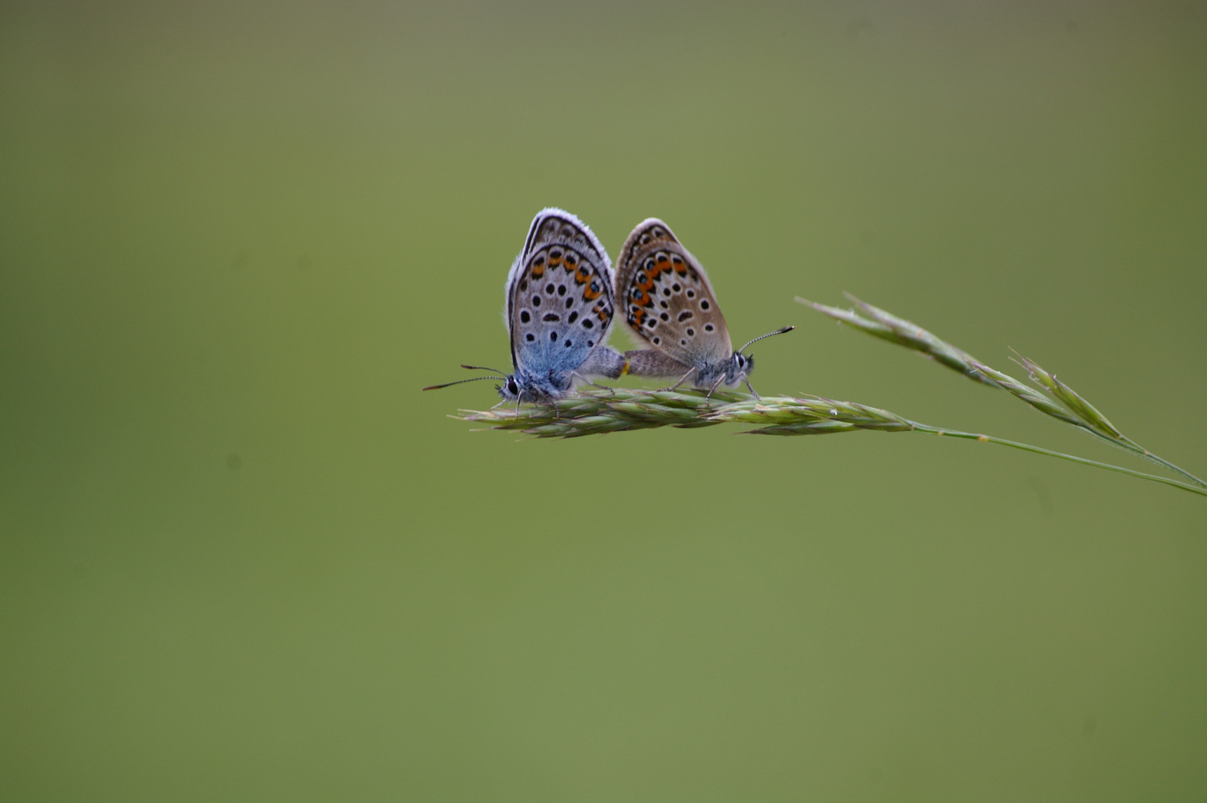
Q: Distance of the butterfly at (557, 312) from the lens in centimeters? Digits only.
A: 6.9
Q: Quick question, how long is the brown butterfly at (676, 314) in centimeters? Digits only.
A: 1.6
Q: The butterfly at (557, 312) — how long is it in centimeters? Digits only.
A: 1.5
